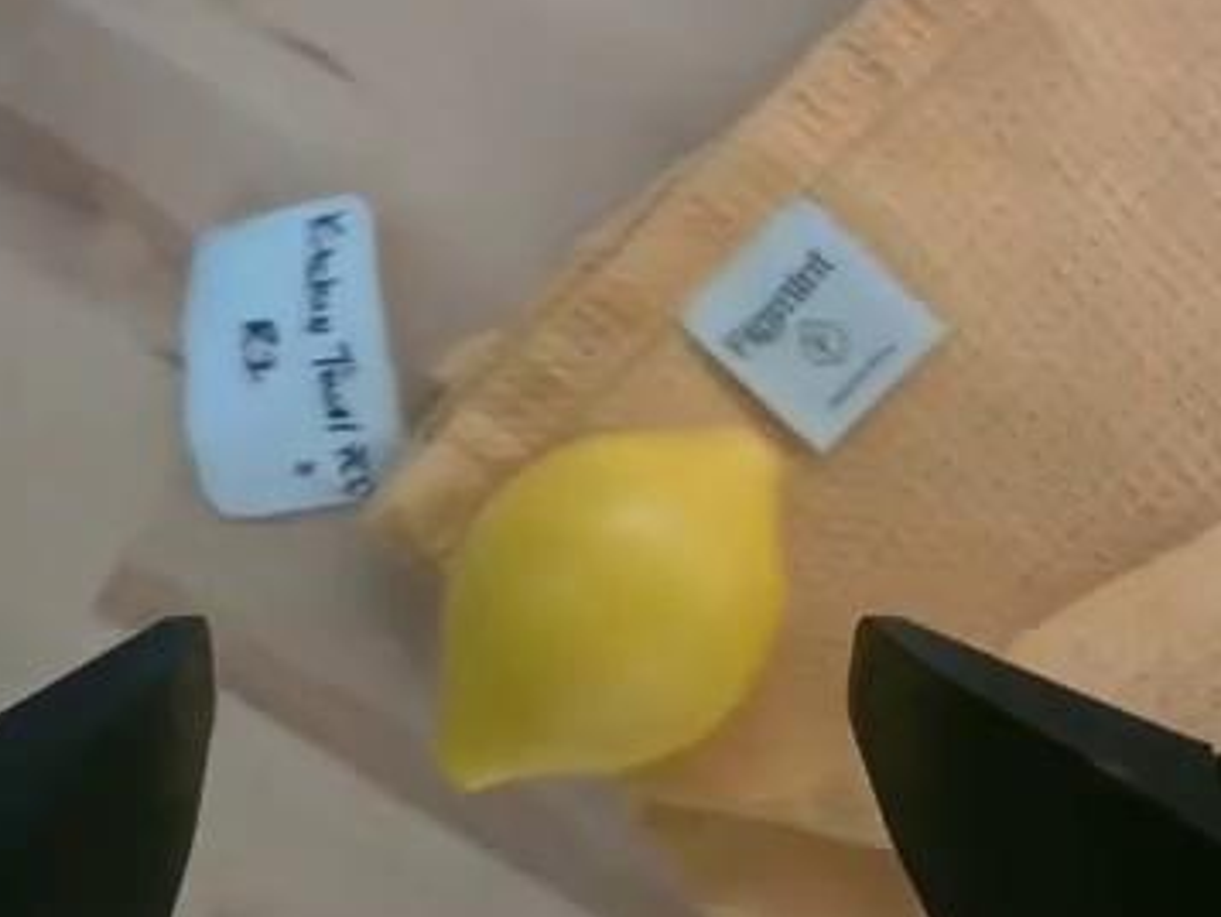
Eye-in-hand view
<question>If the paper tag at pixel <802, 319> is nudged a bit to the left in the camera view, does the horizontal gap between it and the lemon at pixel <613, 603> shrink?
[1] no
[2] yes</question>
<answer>2</answer>
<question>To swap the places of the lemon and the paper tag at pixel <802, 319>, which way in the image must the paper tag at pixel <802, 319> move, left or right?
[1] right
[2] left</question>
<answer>2</answer>
